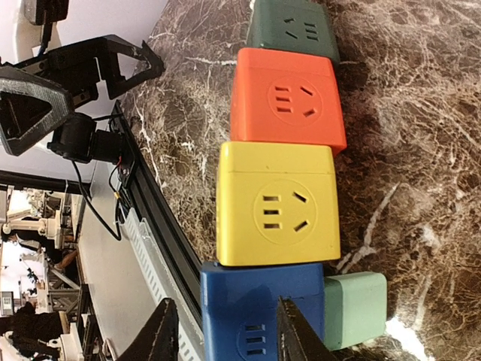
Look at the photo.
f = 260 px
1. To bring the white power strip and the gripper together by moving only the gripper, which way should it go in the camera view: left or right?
left
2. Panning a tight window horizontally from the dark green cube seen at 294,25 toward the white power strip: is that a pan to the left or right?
left
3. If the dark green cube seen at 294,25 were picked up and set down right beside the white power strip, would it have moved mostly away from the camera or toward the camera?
away from the camera
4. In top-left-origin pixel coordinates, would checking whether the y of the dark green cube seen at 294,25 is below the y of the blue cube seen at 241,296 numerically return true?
yes
